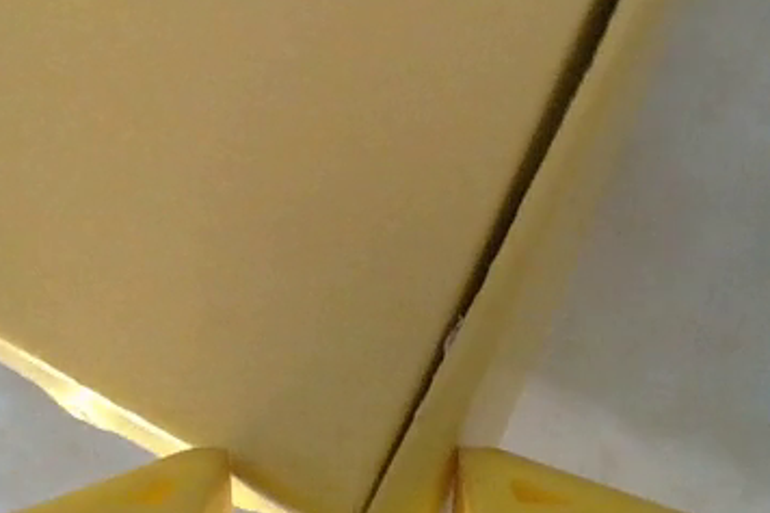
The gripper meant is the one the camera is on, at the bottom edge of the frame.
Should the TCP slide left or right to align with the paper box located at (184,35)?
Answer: left
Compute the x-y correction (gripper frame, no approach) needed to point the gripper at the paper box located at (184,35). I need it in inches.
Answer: 0.8 left; 1.5 up
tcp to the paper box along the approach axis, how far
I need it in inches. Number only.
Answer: 1.8
